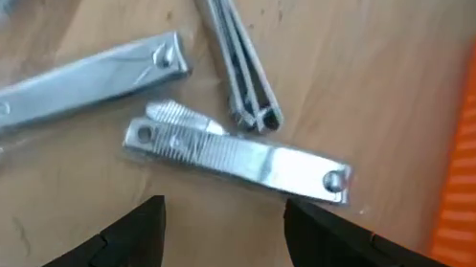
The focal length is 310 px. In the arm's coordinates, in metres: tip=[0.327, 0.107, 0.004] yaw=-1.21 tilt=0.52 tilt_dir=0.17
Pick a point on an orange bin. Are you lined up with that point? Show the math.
Orange bin: pixel (464, 234)
Going straight down, the gripper lands at: (219, 207)
Offset right in the picture: about 0.082 m
Offset up in the picture: about -0.009 m
Picture right, in the arm's axes = (cos(yaw), sin(yaw)) = (cos(-1.21), sin(-1.21)) = (0.353, -0.936)
Picture up, in the arm's axes = (-sin(yaw), cos(yaw)) = (0.936, 0.353)
Move = offset right * picture right + offset up * picture up = 0.082 * (0.353, -0.936) + (-0.009) * (0.936, 0.353) = (0.021, -0.080) m
New position = tip + move = (0.327, 0.107) + (0.021, -0.080) = (0.348, 0.027) m
Distance to move = sqrt(0.021^2 + (-0.080)^2) = 0.083 m
Lined up (within 0.02 m)? 0.083 >= 0.02, so no
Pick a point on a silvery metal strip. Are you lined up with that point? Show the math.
Silvery metal strip: pixel (144, 63)
Going straight down, the gripper lands at: (219, 207)
Offset right in the picture: about -0.028 m
Offset up in the picture: about 0.049 m
Picture right, in the arm's axes = (cos(yaw), sin(yaw)) = (cos(-1.21), sin(-1.21)) = (0.353, -0.936)
Picture up, in the arm's axes = (-sin(yaw), cos(yaw)) = (0.936, 0.353)
Move = offset right * picture right + offset up * picture up = -0.028 * (0.353, -0.936) + 0.049 * (0.936, 0.353) = (0.036, 0.044) m
New position = tip + move = (0.327, 0.107) + (0.036, 0.044) = (0.363, 0.151) m
Distance to move = sqrt(0.036^2 + 0.044^2) = 0.057 m
Lined up (within 0.02 m)? 0.057 >= 0.02, so no
